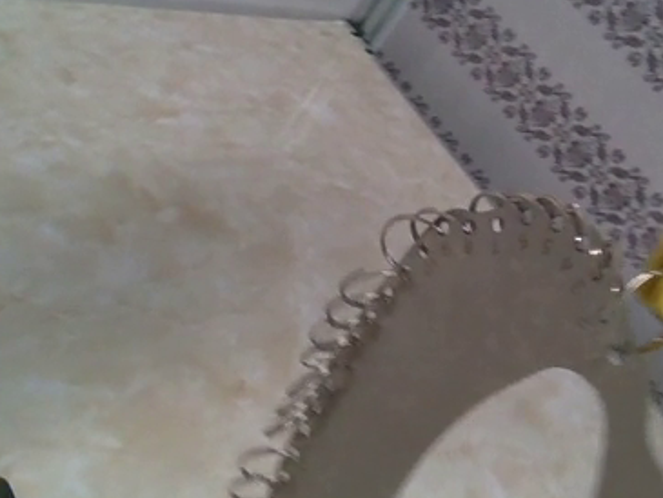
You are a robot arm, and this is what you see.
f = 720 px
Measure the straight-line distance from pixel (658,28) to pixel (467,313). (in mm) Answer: about 612 millimetres
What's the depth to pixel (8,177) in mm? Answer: about 431 millimetres
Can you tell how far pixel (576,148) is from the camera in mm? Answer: about 742 millimetres
